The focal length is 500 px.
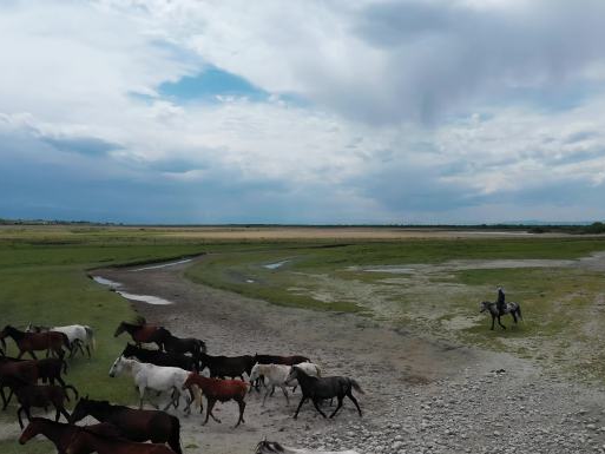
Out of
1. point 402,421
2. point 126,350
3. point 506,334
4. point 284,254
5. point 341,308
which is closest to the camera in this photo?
point 402,421

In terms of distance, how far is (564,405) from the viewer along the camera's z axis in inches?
497

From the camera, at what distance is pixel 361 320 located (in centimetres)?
2429

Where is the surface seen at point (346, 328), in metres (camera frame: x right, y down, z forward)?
(2.00, 4.63, 22.67)

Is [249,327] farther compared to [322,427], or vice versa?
[249,327]

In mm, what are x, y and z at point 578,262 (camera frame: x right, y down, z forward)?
(28467, 3665, 50288)

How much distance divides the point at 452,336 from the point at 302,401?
9.99 meters

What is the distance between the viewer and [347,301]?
2958 centimetres

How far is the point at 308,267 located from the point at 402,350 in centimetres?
3145

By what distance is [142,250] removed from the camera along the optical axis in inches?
2638

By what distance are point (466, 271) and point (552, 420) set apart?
3132cm

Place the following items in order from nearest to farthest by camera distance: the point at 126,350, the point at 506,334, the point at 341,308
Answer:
the point at 126,350 → the point at 506,334 → the point at 341,308

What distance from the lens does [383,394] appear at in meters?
14.1

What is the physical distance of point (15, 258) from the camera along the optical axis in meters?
53.7

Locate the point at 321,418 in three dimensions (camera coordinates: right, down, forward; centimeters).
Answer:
(49, 486, 1268)

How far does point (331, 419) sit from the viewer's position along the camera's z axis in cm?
1253

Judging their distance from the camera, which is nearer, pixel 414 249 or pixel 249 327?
pixel 249 327

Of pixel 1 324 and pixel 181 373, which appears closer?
pixel 181 373

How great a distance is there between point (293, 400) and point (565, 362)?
9241 mm

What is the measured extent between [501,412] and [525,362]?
16.0 feet

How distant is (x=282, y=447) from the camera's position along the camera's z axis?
853 cm

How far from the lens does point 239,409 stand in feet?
40.9

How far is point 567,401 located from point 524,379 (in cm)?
198
